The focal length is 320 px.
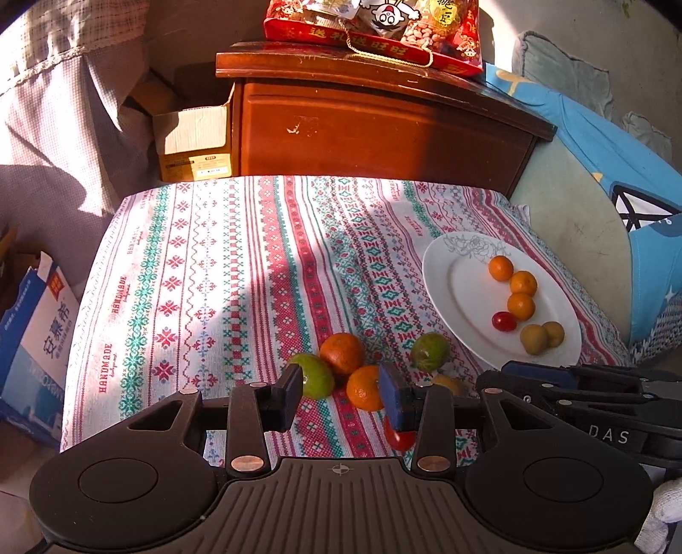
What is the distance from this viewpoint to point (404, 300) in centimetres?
28.5

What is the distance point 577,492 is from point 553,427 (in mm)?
26

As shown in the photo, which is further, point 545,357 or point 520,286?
point 520,286

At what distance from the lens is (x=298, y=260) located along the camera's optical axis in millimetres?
291

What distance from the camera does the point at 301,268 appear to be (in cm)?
28.4

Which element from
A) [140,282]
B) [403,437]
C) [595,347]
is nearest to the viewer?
[403,437]

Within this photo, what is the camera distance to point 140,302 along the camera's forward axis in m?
0.23

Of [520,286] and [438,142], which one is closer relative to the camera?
[520,286]

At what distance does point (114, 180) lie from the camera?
37.7 cm

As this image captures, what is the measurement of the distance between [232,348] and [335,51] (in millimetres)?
419

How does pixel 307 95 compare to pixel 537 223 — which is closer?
pixel 307 95

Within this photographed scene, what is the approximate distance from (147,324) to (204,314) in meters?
0.05

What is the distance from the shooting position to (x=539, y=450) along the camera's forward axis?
5.7 cm

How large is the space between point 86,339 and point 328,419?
0.658 feet

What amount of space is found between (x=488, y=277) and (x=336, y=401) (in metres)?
0.22

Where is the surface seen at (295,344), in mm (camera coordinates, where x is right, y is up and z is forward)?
(-35, -37, 234)

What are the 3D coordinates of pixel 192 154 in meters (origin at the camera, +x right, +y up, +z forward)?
(-0.250, 0.233, 0.451)

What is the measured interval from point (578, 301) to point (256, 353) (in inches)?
15.14

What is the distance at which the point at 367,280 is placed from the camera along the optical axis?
292 mm

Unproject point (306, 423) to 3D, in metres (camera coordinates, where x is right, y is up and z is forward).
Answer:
(-0.024, -0.084, 0.196)

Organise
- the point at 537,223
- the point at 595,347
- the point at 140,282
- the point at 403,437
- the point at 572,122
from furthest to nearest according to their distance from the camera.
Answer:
the point at 537,223
the point at 572,122
the point at 595,347
the point at 140,282
the point at 403,437

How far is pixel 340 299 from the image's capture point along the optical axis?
0.885 ft

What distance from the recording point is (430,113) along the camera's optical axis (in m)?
0.35
